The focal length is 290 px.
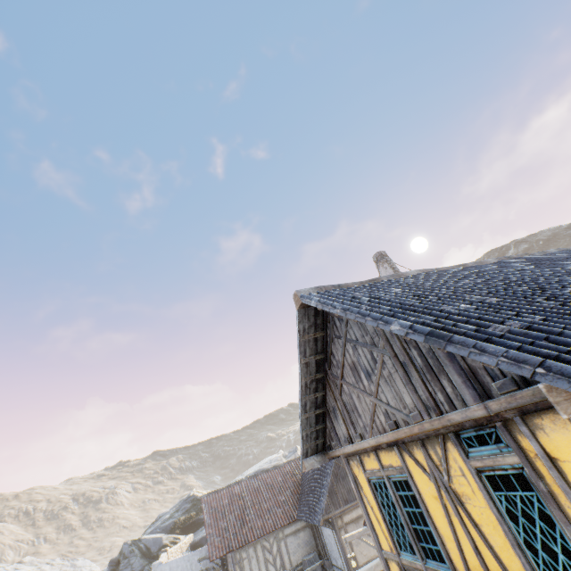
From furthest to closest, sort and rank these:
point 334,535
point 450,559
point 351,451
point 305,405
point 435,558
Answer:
point 334,535
point 305,405
point 351,451
point 435,558
point 450,559

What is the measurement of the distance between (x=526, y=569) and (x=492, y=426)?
158 cm

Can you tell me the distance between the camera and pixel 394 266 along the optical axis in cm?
1186

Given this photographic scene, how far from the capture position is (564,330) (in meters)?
2.55

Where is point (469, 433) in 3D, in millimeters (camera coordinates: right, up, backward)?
(2385, -1911, -3695)

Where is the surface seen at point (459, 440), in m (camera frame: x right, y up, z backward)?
(2.35, -2.09, -3.86)

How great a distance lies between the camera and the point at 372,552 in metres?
14.6

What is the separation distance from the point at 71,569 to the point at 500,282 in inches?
1944

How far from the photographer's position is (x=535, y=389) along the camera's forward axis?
8.70 ft

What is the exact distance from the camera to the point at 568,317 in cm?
294

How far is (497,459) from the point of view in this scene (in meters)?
3.37

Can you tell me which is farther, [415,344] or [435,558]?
[435,558]

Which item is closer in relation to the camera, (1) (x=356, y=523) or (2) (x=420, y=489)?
(2) (x=420, y=489)

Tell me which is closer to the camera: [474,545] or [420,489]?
[474,545]

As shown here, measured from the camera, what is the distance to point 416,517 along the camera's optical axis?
192 inches

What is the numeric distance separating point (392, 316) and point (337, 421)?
3859 millimetres

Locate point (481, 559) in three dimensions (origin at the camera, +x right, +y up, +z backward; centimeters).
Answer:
(258, -362, -376)

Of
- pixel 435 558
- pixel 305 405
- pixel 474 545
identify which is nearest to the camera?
pixel 474 545

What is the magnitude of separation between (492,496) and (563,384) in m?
2.60

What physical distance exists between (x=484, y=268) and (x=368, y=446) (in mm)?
4876

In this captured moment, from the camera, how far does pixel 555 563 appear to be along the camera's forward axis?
2.99 metres

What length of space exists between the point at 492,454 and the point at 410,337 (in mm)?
1868

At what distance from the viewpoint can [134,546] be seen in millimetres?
28234
